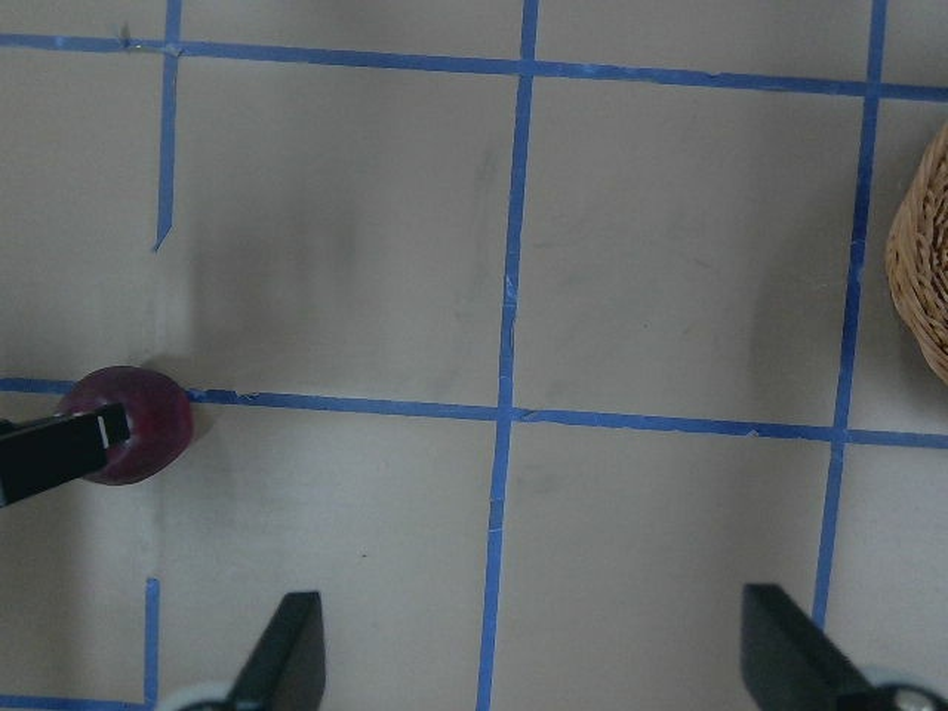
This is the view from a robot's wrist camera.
* **planar fingertip move to the basket at (916, 248) (centimetres):** right: 24.4; up: 9.3
* **depth reading for the basket at (916, 248) (centimetres):** 40.1
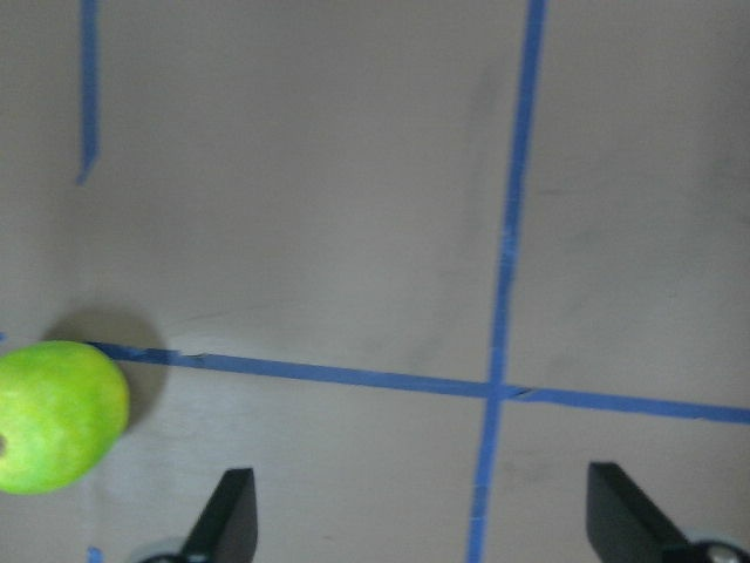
* **depth reading for the green apple at (63, 392) (centimetres):** 28.0
